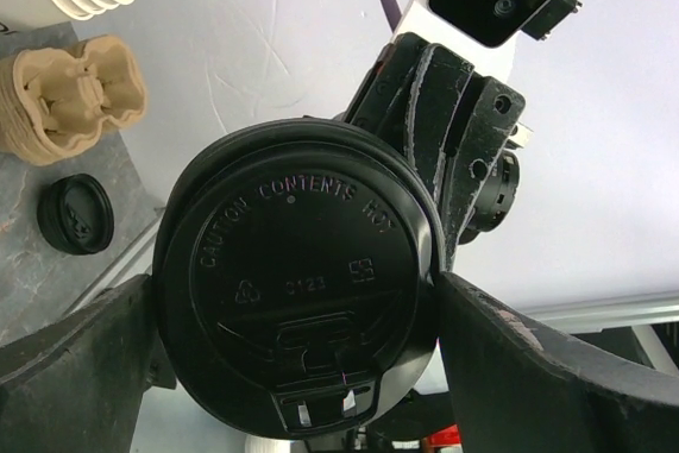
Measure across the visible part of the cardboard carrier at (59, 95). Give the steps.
Physical size ≈ 10.6 cm
Opposite edges: (41, 49), (82, 152)
Size in the image = √((82 − 41)² + (152 − 49)²) = 111 px
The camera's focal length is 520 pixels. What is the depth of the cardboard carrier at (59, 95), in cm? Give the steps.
Distance from the camera = focal length × physical size ÷ size in the image = 520 × 10.6 ÷ 111 = 49.7 cm
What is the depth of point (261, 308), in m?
0.131
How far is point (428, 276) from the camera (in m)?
0.136
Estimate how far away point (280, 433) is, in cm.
13.9
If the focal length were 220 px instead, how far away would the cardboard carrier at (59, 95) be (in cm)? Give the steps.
Distance from the camera = focal length × physical size ÷ size in the image = 220 × 10.6 ÷ 111 = 21.0 cm
